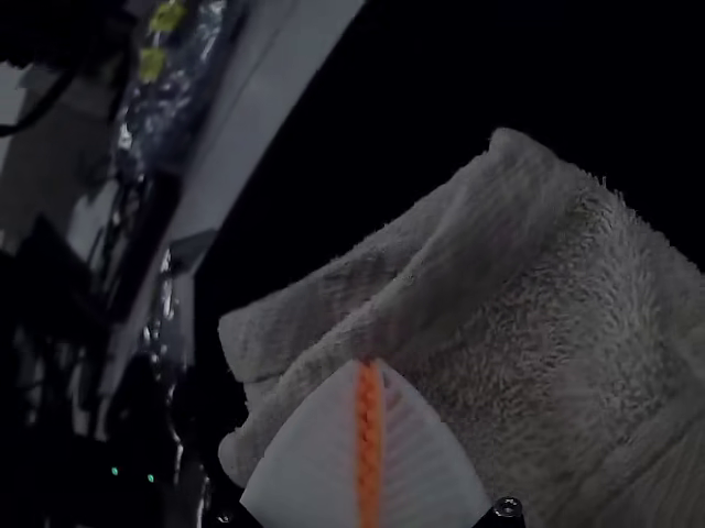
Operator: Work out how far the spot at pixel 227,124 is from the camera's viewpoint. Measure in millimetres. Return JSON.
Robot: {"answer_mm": 665}
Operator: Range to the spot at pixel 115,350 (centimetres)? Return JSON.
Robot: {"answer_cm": 80.3}
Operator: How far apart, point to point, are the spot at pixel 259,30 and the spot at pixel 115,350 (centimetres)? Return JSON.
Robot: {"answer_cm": 48.8}
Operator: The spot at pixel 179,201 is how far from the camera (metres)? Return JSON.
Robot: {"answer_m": 0.738}
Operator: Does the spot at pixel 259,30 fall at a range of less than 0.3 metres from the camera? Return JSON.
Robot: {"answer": false}
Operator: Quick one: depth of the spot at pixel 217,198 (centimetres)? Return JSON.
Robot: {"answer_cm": 58.8}
